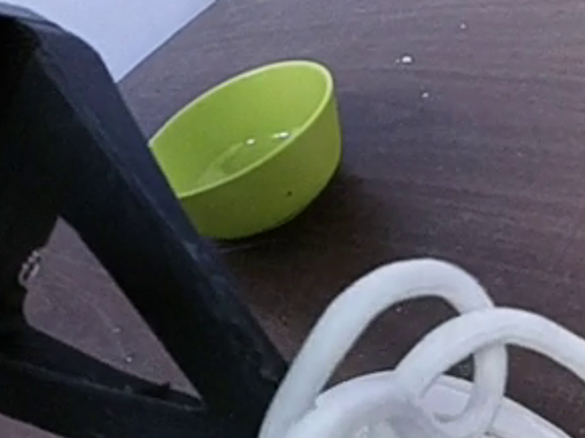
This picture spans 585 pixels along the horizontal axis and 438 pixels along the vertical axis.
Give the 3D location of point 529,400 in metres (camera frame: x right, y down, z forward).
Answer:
(0.079, 0.060, 0.212)

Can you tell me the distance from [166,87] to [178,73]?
2.3cm

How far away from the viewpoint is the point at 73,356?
11.5cm

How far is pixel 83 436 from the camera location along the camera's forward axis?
10.5 cm

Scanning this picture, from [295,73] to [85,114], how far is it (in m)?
0.28

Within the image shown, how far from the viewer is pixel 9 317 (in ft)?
0.39

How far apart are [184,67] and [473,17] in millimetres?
280

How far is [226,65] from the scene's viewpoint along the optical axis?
1.873ft

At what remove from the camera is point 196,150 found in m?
0.39

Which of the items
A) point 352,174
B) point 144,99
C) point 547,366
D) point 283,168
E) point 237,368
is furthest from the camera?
point 144,99

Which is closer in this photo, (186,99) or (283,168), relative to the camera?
(283,168)

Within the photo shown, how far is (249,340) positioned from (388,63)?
37.1cm

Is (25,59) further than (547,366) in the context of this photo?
No

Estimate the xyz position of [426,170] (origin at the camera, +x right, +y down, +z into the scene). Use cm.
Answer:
(6.6, -2.4, 33.4)

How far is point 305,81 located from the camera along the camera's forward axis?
0.36m

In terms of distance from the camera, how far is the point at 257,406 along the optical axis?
0.10 metres

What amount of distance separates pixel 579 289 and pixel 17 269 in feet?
0.65

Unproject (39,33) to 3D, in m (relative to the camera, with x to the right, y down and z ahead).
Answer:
(-0.041, -0.031, 0.104)

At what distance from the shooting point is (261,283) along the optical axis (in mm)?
323

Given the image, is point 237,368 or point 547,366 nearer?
point 237,368

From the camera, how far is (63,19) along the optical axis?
2.281 ft

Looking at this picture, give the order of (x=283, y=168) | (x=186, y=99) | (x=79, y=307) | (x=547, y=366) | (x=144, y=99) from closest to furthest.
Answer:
(x=547, y=366) → (x=283, y=168) → (x=79, y=307) → (x=186, y=99) → (x=144, y=99)

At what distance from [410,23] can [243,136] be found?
0.17 meters
